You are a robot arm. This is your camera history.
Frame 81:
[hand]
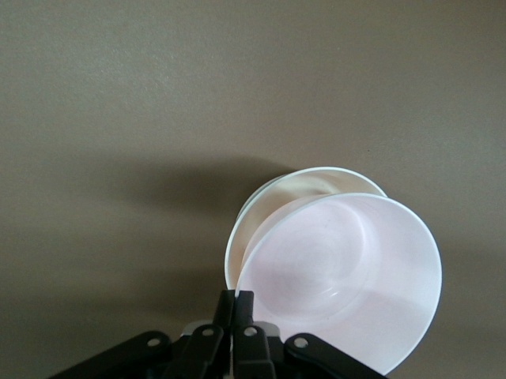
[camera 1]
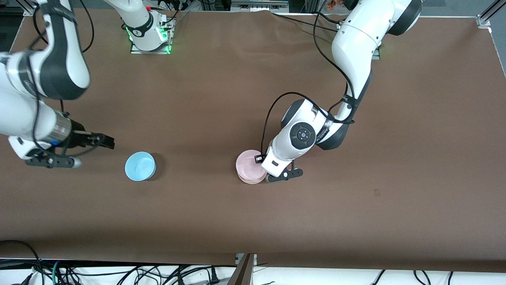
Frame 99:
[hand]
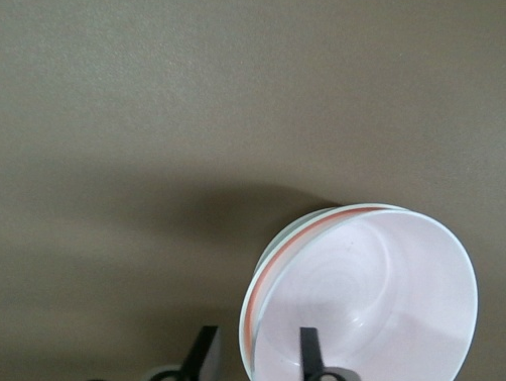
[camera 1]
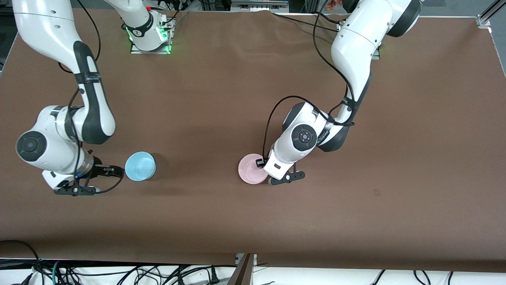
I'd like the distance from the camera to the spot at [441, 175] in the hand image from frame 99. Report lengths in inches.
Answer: 9.1 inches
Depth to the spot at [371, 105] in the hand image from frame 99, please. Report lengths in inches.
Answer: 8.5 inches
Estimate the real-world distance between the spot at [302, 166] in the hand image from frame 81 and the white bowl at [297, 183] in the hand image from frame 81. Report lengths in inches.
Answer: 0.6 inches
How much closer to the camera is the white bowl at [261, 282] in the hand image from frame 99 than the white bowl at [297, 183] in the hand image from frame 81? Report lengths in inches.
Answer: 2.1 inches
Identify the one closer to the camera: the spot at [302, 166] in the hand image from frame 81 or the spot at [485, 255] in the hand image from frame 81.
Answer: The spot at [302, 166] in the hand image from frame 81
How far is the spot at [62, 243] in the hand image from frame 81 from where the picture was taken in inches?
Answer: 7.9 inches
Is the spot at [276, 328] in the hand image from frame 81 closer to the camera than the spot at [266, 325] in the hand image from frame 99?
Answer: Yes
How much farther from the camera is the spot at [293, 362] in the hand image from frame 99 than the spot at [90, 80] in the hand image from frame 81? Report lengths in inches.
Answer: 1.6 inches
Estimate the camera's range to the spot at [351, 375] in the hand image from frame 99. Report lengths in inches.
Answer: 5.4 inches
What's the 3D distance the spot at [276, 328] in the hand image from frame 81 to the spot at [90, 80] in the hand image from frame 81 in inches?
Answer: 6.9 inches
